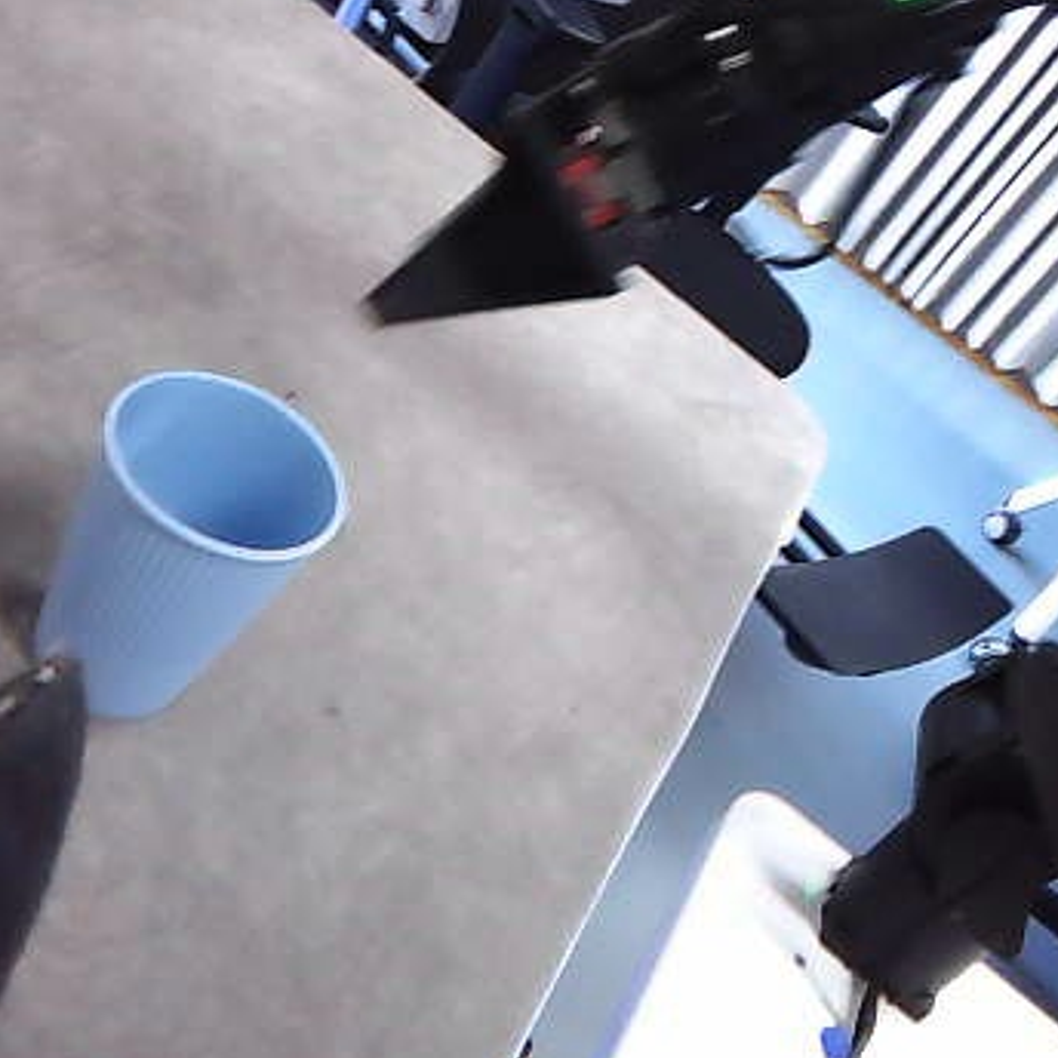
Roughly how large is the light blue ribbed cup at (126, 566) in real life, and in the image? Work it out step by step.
True size ≈ 12.0 cm
Opposite edges: (40, 655), (285, 404)
Apparent size = √((285 - 40)² + (655 - 404)²) = 351 px
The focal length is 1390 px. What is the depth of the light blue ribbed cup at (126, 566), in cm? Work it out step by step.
Distance from the camera = focal length · true size / apparent size = 1390 · 12.0 / 351 = 47.5 cm
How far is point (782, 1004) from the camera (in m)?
0.568
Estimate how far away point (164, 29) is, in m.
0.871
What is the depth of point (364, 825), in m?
0.520
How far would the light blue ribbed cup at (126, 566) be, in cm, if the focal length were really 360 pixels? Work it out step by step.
Distance from the camera = focal length · true size / apparent size = 360 · 12.0 / 351 = 12.3 cm
